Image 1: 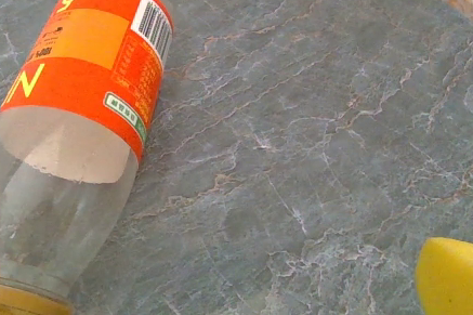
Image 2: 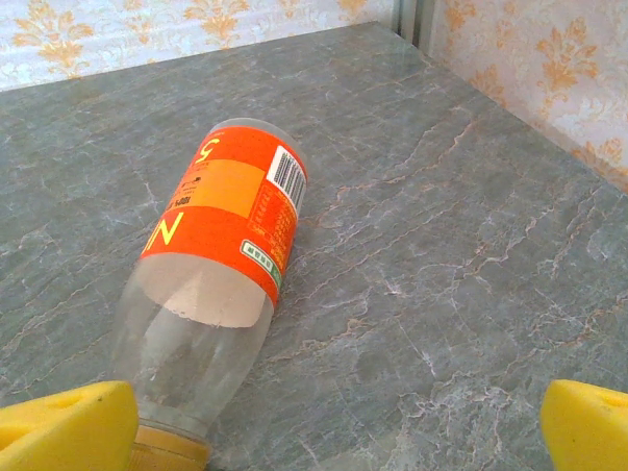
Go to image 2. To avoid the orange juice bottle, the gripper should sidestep right.
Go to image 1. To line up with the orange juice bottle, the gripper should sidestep left.
